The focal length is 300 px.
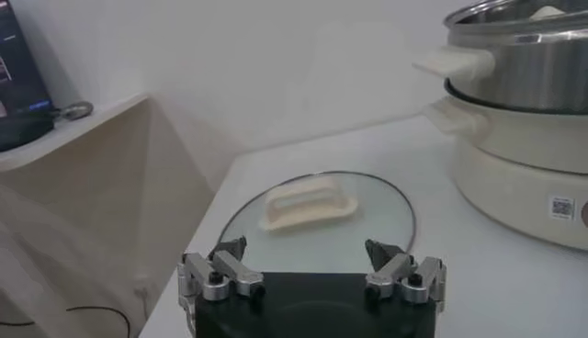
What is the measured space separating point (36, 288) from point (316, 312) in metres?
1.279

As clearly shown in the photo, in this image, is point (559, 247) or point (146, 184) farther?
point (146, 184)

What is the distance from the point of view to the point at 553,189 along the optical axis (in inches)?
10.63

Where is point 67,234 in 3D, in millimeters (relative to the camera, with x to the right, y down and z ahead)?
(-727, 203, 953)

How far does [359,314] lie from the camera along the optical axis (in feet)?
0.432

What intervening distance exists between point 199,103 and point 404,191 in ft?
1.645

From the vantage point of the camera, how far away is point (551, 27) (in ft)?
0.707

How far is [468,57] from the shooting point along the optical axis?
268 mm

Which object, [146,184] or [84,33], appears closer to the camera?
[84,33]

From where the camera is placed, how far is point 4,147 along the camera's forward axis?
482 millimetres

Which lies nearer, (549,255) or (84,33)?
(549,255)

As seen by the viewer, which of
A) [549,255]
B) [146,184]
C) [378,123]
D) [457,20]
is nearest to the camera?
[549,255]

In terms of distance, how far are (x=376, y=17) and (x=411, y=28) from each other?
0.072 meters

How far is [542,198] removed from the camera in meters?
0.281

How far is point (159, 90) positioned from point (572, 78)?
0.720m

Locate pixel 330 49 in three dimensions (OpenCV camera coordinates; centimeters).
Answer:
(7.2, -25.1, 62.3)

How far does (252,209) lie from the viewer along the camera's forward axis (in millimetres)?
511

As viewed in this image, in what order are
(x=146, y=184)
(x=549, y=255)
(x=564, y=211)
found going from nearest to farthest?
(x=564, y=211), (x=549, y=255), (x=146, y=184)

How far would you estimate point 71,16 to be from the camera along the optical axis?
646 millimetres

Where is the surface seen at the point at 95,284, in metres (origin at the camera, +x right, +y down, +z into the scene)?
(-0.706, 0.399, 1.052)

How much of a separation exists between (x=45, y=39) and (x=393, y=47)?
30.18 inches

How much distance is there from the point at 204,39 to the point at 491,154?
57.9cm

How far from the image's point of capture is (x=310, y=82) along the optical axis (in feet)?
2.157
